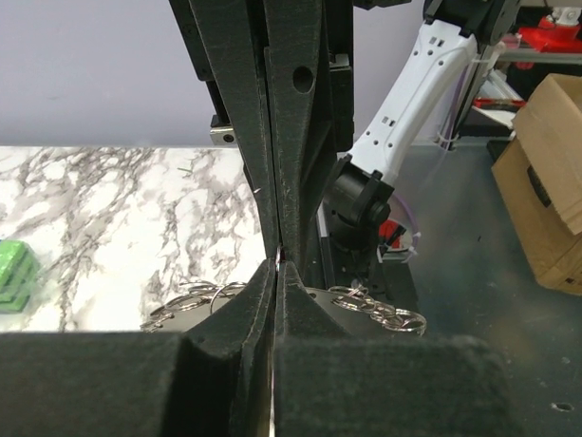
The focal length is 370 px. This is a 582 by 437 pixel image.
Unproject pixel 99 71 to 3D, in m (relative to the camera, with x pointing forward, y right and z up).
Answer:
(0.672, -0.347, 0.265)

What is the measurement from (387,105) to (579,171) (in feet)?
0.85

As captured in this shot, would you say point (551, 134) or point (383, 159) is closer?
point (383, 159)

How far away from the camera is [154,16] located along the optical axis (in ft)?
2.00

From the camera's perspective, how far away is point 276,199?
5.93 inches

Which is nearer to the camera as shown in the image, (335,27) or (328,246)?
(335,27)

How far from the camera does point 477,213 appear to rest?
2.134 ft

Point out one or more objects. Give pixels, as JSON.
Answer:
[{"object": "keyring", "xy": [382, 308]}]

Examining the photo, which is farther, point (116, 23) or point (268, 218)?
point (116, 23)

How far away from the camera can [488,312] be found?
1.685 feet

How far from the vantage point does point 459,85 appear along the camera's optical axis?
27.93 inches

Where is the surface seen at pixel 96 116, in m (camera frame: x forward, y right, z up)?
(0.735, -0.385, 0.202)

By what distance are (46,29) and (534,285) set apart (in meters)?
0.88

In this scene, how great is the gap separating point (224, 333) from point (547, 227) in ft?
1.95

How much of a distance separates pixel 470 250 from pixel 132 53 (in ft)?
2.18

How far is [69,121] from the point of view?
0.74 m

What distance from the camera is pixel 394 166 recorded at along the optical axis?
1.535ft

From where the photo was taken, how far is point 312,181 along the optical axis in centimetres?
17.6
